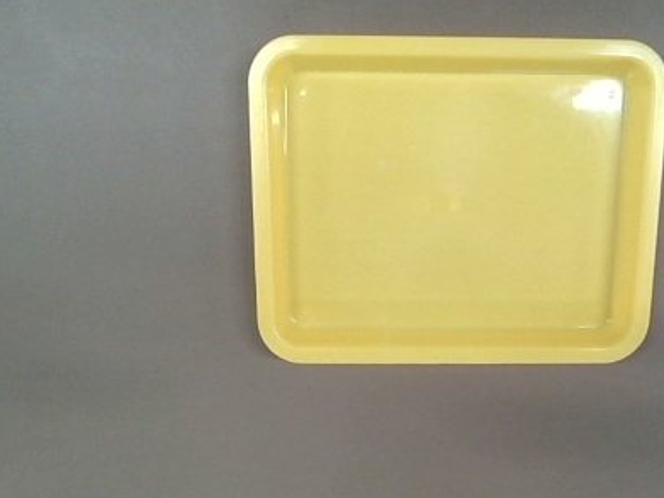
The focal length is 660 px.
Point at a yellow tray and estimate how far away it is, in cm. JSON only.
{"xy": [455, 48], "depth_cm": 50.9}
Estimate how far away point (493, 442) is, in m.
0.602
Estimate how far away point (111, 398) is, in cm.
58.8
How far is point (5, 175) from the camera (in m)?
0.547
